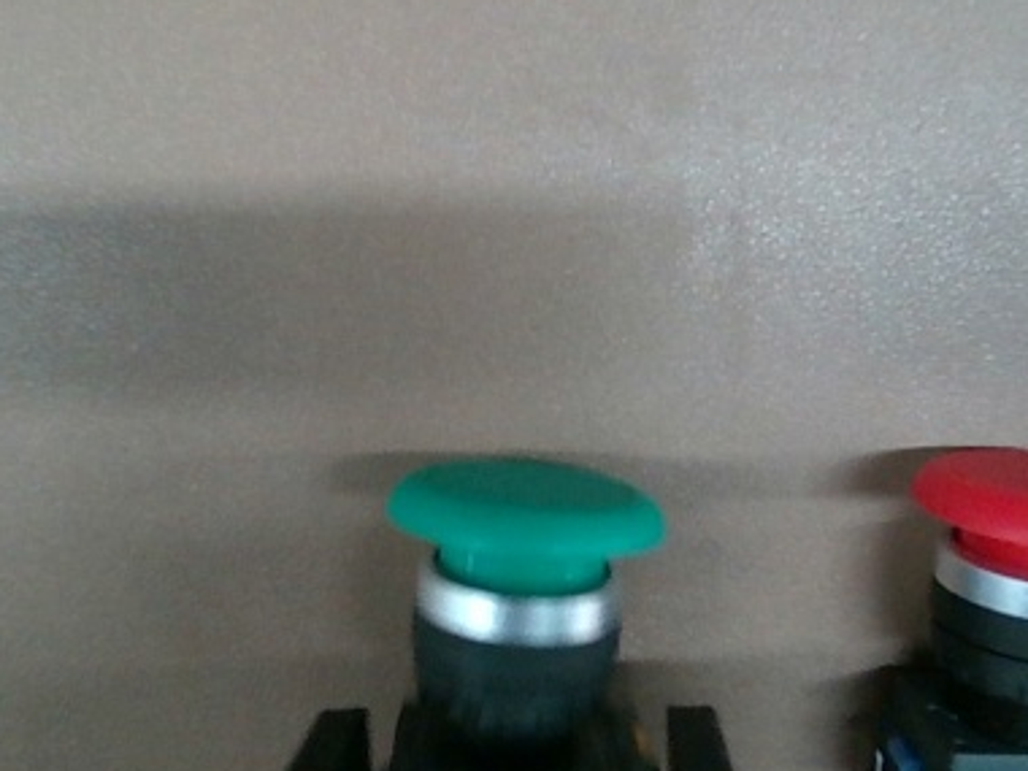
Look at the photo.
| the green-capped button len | 0.037 meters |
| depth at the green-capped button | 0.139 meters |
